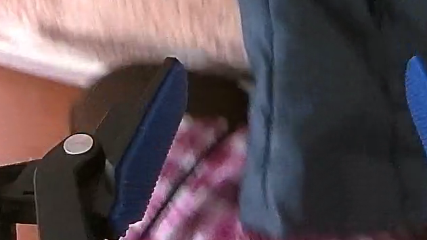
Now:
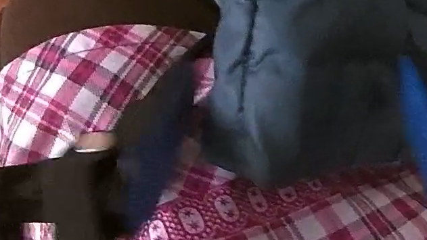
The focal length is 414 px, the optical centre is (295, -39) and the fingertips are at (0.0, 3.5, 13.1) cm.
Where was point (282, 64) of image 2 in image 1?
[290, 163]
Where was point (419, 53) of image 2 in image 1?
[405, 144]
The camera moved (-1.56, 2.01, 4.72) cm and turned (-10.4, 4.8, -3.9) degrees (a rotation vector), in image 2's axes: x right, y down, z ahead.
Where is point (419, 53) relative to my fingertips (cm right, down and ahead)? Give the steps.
Same point in image 1: (405, 144)
Lens distortion: noticeable, but triangulation still works here
With the camera's turn undone = (405, 144) rotated by (10.4, -4.8, 3.9) degrees = (354, 63)
Disparity in x = 354 - 419 = -65 px
Pixels from centre = 354 - 295 = 59 px
Depth = (focal length * move right - pixels from centre * move ahead) / disparity = (414 * (-1.56) - 59 * 4.72) / (-65) = (-645.84 - 278.48) / (-65) = -924.32 / (-65) = 14.2 cm
Right of the camera ~ 4.5 cm
Down from the camera ~ 3.3 cm
Offset = (right, down, depth) - fingertips = (4.5, 3.3, 14.2) - (0.0, 3.5, 13.1) = (4.5, -0.2, 1.1) cm
Would the fingertips close on that exact spot? maybe
